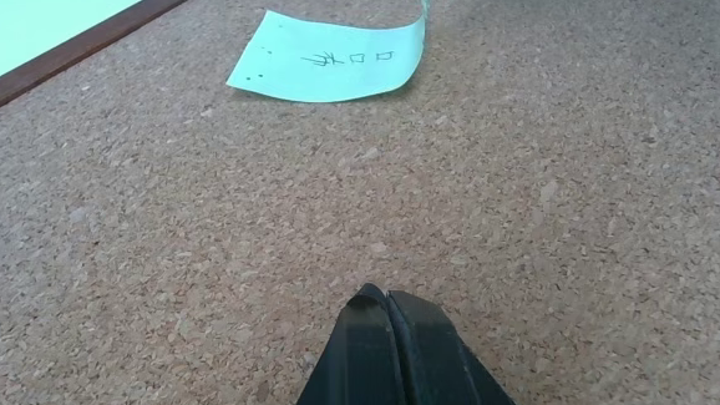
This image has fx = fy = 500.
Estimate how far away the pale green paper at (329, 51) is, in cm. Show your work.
True span ≈ 7.1 cm
Opposite edges: (233, 69), (424, 34)
Apparent span = √((424 − 233)² + (69 − 34)²) = 194 px
Distance from the camera = focal length × true span ÷ apparent span = 500 × 7.1 ÷ 194 = 18.3 cm
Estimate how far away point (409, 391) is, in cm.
6.9
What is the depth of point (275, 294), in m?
0.114
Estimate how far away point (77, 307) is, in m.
0.117
